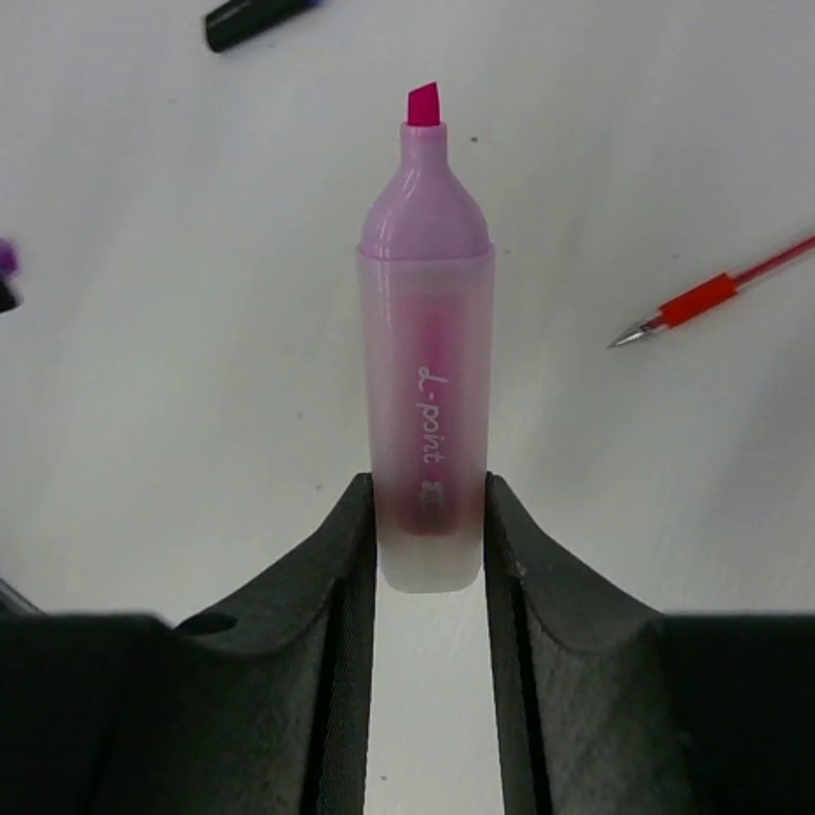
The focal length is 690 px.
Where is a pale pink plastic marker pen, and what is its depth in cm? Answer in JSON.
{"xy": [428, 363], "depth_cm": 12.3}
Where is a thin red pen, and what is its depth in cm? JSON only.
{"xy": [775, 266], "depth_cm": 26.6}
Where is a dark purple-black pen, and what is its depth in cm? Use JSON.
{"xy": [260, 9], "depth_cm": 37.4}
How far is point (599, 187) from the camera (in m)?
0.299
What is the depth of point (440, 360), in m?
0.123
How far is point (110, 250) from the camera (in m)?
0.427
